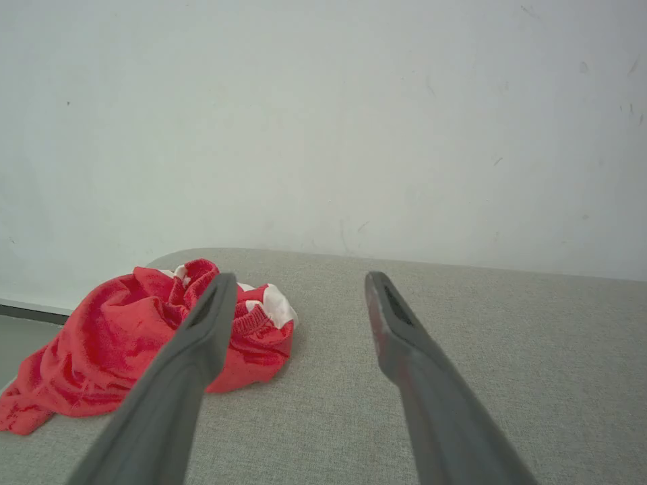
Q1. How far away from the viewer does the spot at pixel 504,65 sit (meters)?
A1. Maybe 0.472 m.

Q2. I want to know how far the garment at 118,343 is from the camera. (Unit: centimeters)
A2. 27.3 cm, roughly.

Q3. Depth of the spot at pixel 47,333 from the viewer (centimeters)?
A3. Roughly 92.2 cm.

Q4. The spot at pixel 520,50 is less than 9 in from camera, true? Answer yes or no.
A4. no

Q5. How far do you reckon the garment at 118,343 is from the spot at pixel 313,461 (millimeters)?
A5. 190 mm or so.

